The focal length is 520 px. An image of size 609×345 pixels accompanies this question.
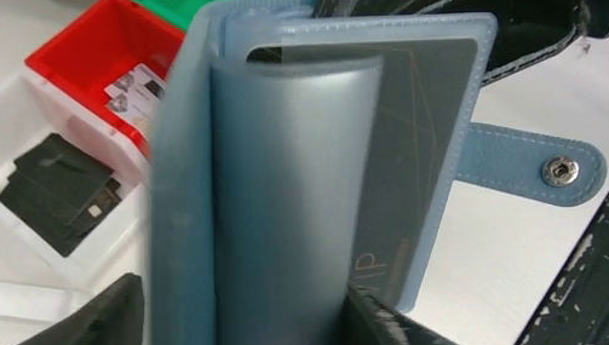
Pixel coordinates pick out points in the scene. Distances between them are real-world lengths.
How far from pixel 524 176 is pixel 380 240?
69 millimetres

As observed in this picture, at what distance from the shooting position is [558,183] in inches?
6.87

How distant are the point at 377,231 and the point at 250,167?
0.150 feet

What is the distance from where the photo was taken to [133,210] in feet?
1.472

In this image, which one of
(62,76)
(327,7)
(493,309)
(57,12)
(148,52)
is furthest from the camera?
(57,12)

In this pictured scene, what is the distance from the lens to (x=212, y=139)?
0.337ft

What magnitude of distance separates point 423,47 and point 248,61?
0.037 meters

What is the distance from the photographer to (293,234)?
0.346 feet

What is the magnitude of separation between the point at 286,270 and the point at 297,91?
3.7 centimetres

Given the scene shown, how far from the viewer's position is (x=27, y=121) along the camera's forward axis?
49.2 cm

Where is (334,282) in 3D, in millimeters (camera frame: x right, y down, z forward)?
(6, 24, 114)

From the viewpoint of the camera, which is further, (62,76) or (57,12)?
(57,12)

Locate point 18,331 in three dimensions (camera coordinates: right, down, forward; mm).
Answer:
(-248, 137, 419)

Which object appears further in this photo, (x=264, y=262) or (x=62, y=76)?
(x=62, y=76)

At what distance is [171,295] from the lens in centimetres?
9.1

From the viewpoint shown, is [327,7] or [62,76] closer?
[327,7]

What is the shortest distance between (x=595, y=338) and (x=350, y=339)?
43.6 centimetres

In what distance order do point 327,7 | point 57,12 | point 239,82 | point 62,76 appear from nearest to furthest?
point 239,82, point 327,7, point 62,76, point 57,12

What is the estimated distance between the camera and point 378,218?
0.132 meters

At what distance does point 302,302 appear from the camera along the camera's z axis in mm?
112

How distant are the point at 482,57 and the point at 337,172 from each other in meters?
0.044

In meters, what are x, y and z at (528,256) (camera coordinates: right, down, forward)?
(0.204, 0.078, 0.503)

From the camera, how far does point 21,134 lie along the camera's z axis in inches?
19.42
